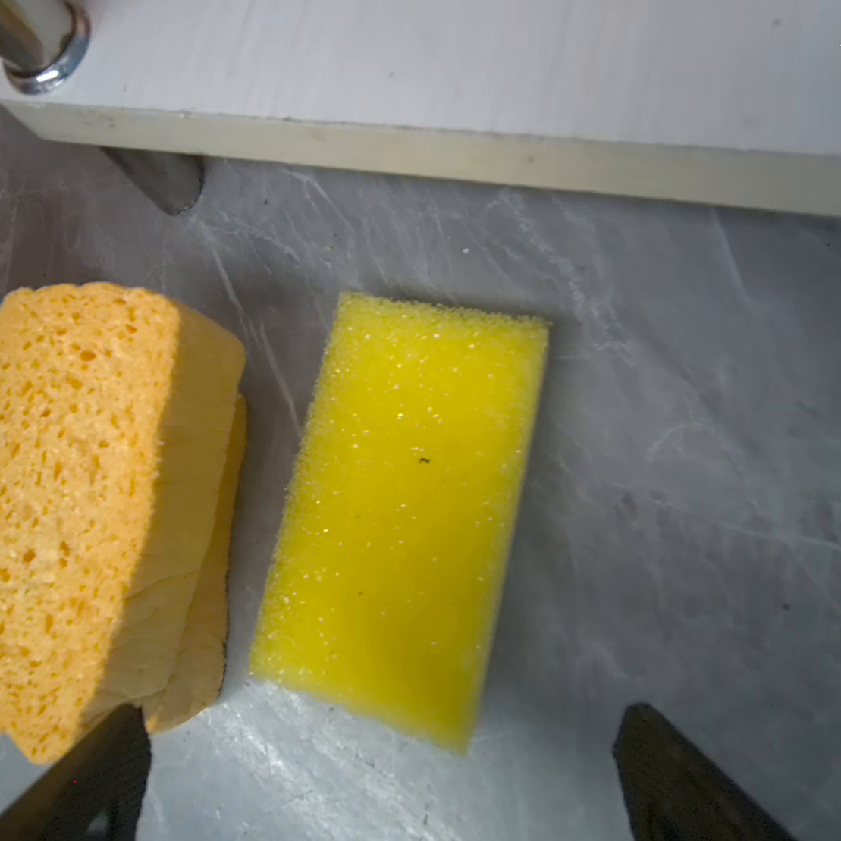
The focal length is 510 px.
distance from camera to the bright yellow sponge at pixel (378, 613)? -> 5.7 in or so.
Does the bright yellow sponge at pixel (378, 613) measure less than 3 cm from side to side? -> No
